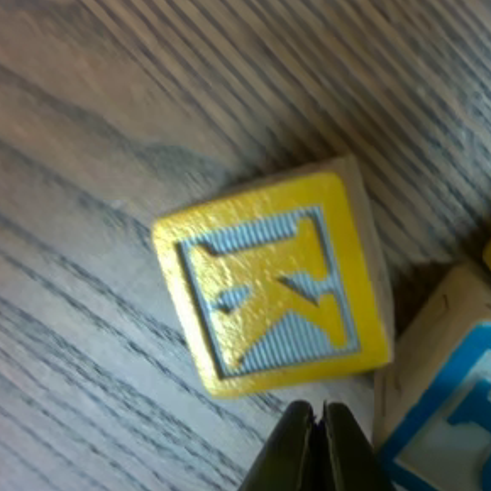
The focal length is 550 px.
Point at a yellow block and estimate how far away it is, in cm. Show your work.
Pixel: (270, 251)
Endpoints: (251, 188), (306, 380)
Apparent size = sqrt((306 - 251)^2 + (380 - 188)^2) = 200 px
Actual size ≈ 3.0 cm
Depth = focal length * actual size / apparent size = 550 * 3.0 / 200 = 8.2 cm
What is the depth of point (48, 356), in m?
0.123
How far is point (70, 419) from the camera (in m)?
0.126
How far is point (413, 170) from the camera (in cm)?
10.3
